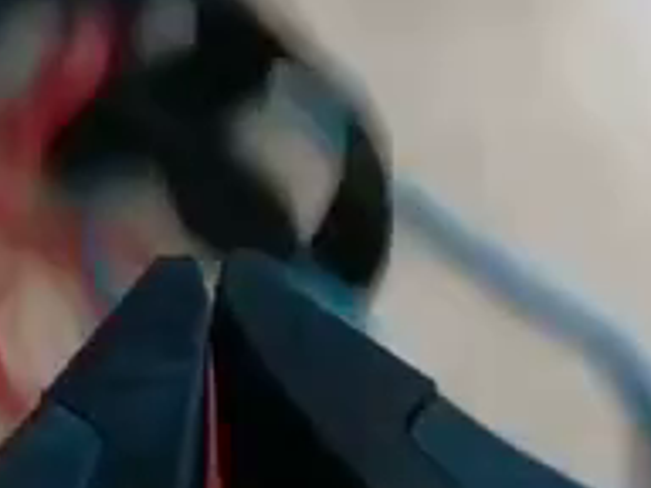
- Find the distance between the point at (x=557, y=438) and the camera. Reply in plain English.
- Roughly 177 mm from the viewpoint.
- How far apart are the point at (x=300, y=164) and the point at (x=452, y=89) in real space, point to point? Reply in plain English.
- Looks like 31 mm.
- The point at (x=300, y=164) is how far from the camera? Reply in plain English.
- Its depth is about 171 mm.
- What's the distance from my viewpoint to the point at (x=184, y=99)? Reply in plain English.
- It's about 165 mm away.
- Report the depth value at the point at (x=645, y=465). Reply in plain English.
- Depth: 180 mm.
- Estimate depth: the point at (x=452, y=381). Reply in plain English.
- The point at (x=452, y=381) sits about 174 mm away.
- Looking at this photo, what's the depth of the point at (x=452, y=89)? Reply in plain English.
- The depth is 185 mm.
